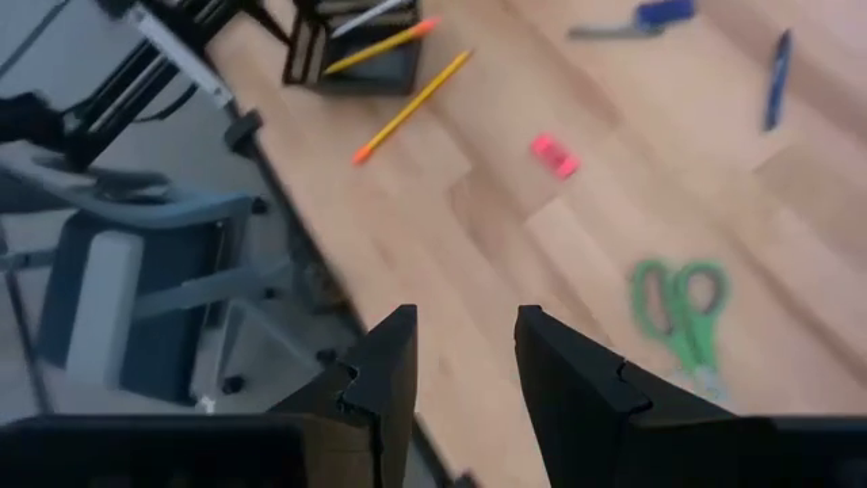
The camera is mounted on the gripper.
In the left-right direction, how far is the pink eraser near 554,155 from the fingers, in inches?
For the pink eraser near 554,155: 4.4 in to the right.
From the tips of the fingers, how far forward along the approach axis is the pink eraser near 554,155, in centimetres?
Still 34.0 cm.
